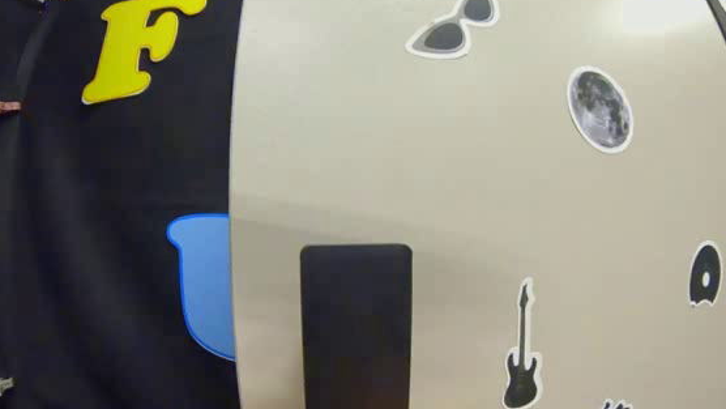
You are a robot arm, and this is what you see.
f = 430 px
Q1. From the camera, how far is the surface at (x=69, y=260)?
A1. Depth: 22.6 inches.

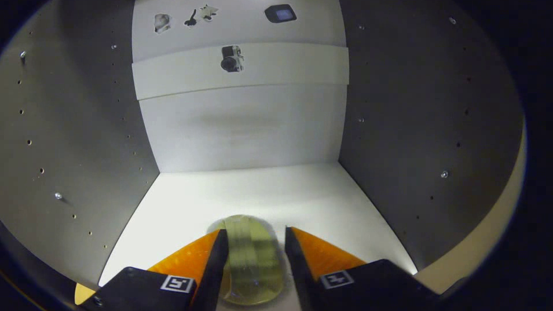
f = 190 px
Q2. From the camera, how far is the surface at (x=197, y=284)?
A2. Depth: 2.8 inches.

